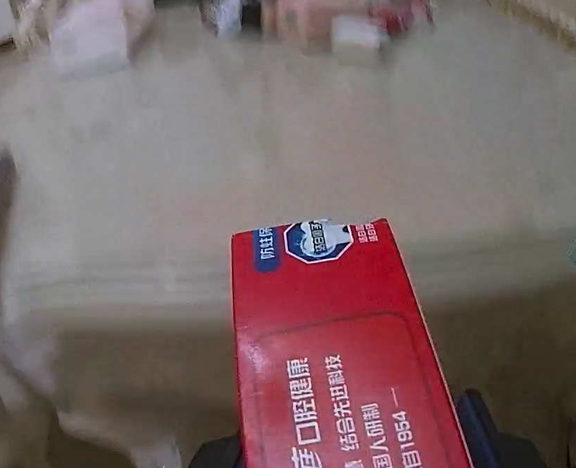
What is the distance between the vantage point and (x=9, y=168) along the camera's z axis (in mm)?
265

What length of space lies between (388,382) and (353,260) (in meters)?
0.037

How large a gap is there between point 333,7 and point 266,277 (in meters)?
0.378

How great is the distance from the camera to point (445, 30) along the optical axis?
1.646ft

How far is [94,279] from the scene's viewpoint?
0.197 m

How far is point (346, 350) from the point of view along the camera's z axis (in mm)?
98

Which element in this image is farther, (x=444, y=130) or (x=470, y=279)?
(x=444, y=130)

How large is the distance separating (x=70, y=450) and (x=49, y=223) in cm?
25.1

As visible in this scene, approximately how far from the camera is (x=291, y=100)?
1.060 ft

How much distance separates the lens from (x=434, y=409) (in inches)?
3.30

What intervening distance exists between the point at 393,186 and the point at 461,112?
0.130 m

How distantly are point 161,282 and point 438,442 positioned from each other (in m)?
0.149

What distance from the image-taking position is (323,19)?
405 millimetres

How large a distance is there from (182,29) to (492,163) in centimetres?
42.4

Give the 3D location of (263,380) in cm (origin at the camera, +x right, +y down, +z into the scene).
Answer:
(-0.6, 3.4, 9.7)

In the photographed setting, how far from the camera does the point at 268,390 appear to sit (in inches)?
3.75

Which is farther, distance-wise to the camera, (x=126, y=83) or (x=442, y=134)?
(x=126, y=83)

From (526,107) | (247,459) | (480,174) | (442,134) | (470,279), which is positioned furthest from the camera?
(526,107)

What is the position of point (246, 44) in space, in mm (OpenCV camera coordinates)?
(-51, -204, 432)

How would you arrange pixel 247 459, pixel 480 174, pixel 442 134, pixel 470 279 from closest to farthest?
pixel 247 459
pixel 470 279
pixel 480 174
pixel 442 134

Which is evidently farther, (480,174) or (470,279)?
(480,174)

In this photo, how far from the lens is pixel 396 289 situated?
0.355ft

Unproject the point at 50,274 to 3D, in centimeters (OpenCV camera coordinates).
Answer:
(-12.5, 1.6, 20.0)
